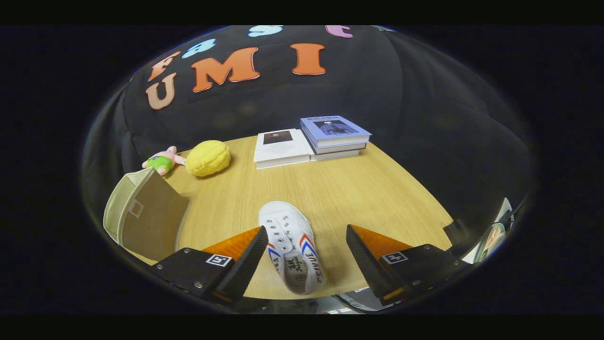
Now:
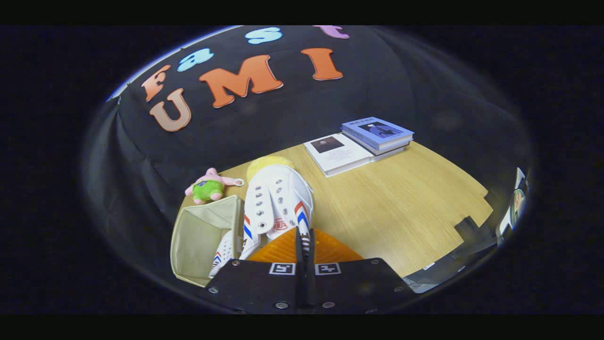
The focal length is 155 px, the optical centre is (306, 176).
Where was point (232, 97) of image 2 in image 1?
[210, 84]
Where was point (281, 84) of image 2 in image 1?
[257, 75]
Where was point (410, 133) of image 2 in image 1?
[367, 134]
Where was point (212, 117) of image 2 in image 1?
[189, 100]
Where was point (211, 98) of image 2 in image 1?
[194, 83]
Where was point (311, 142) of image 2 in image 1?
[265, 134]
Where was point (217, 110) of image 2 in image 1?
[195, 95]
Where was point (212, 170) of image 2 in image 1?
[172, 148]
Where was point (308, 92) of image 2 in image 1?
[283, 85]
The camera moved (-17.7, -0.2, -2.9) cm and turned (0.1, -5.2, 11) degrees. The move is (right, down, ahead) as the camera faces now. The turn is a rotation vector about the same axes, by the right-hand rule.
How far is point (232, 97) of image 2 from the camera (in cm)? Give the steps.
Same point in image 1: (210, 84)
Lens distortion: too large to triangulate
Depth by eye ≈ 60.1 cm
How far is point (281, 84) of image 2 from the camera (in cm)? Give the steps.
Same point in image 1: (257, 75)
Lens distortion: too large to triangulate
Depth by eye ≈ 62.1 cm
